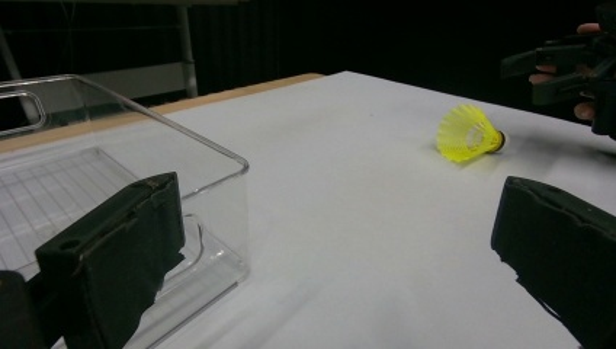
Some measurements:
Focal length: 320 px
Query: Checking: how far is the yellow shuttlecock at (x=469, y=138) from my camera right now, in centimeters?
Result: 35.7 cm
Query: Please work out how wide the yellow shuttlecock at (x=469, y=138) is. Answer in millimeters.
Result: 59 mm
